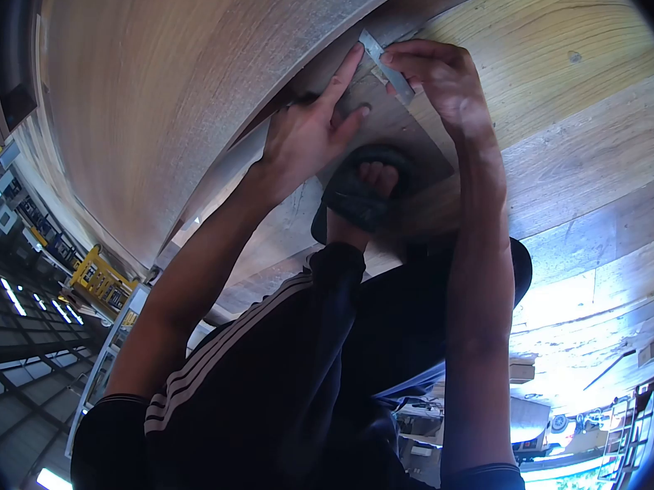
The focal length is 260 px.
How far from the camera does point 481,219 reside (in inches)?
9.47

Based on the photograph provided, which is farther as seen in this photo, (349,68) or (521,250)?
(521,250)

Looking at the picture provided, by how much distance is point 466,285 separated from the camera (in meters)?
0.269

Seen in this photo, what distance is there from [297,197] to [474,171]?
0.371 meters

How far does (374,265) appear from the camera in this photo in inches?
24.49

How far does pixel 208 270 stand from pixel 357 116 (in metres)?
0.275

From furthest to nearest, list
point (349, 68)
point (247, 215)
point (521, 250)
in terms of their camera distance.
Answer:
point (521, 250) → point (247, 215) → point (349, 68)

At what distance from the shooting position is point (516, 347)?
2.510 feet

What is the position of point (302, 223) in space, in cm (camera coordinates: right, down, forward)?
(-5.6, -5.1, 59.0)

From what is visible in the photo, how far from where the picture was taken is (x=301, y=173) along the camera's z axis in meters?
0.302

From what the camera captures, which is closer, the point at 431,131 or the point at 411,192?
the point at 431,131

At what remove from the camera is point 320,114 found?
26.4 cm

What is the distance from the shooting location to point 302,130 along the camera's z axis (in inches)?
10.63

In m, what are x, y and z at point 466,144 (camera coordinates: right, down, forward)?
(0.143, -0.102, 0.219)

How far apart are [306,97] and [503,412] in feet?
1.519

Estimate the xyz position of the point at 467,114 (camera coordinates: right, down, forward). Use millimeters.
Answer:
(135, -124, 195)

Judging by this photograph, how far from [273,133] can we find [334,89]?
94 millimetres

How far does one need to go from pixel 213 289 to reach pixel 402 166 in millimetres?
326

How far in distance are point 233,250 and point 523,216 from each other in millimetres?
479

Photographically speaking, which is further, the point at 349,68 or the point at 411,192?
the point at 411,192

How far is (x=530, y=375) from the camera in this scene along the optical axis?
2.722 ft

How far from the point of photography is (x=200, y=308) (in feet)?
1.006

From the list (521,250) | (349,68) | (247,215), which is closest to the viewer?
(349,68)
